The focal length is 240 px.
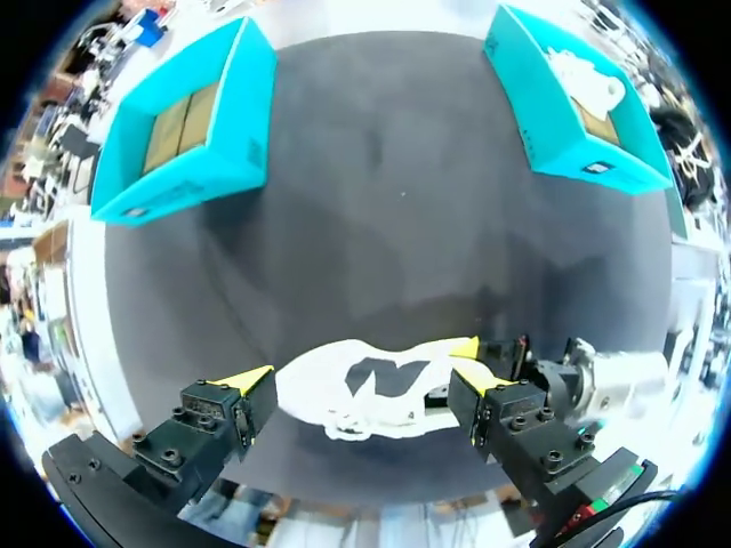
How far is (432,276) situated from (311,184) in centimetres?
20.8

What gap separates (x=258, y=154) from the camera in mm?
288

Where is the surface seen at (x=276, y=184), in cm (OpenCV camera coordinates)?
(-12.6, -13.8, 31.7)

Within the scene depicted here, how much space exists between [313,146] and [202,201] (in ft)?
0.684

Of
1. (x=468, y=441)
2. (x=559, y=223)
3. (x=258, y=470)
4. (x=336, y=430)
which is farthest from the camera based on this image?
(x=258, y=470)

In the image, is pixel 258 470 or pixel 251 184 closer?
pixel 251 184

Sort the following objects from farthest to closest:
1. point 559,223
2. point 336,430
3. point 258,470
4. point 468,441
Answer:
point 258,470 > point 468,441 > point 559,223 > point 336,430

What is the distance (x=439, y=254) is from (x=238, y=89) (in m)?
0.349

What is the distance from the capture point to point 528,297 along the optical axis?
0.300m

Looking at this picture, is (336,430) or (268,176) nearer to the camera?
(336,430)

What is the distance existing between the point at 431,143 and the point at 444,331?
0.267 metres

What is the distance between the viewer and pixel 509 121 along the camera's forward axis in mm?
278

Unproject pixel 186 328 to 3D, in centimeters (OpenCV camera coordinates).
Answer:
(-32.5, 9.0, 35.2)

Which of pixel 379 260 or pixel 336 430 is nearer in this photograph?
pixel 336 430

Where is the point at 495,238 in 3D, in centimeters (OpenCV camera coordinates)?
(18.3, -5.8, 29.9)

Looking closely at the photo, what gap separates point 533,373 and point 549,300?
0.458 ft

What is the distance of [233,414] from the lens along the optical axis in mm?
63

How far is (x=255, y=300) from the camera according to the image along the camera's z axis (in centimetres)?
33.4

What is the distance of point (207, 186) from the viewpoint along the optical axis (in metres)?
0.273

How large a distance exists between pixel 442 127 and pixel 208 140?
1.010 feet

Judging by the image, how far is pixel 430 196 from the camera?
0.303 metres

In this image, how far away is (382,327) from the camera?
321 mm

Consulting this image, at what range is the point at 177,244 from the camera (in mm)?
341
